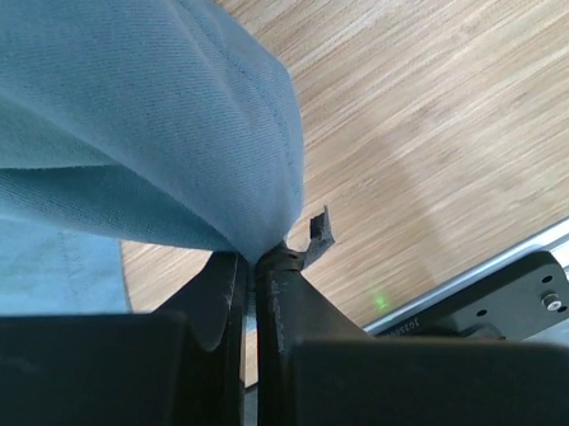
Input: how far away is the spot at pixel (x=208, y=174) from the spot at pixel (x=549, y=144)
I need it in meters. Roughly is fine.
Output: about 0.17 meters
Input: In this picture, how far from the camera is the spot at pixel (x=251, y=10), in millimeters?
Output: about 159 millimeters
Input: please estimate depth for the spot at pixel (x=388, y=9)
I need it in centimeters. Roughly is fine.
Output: about 17 centimeters
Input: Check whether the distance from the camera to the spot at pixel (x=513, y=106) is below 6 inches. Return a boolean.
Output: false
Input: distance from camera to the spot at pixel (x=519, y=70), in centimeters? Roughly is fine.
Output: about 20 centimeters
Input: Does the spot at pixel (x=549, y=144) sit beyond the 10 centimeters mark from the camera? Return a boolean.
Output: true
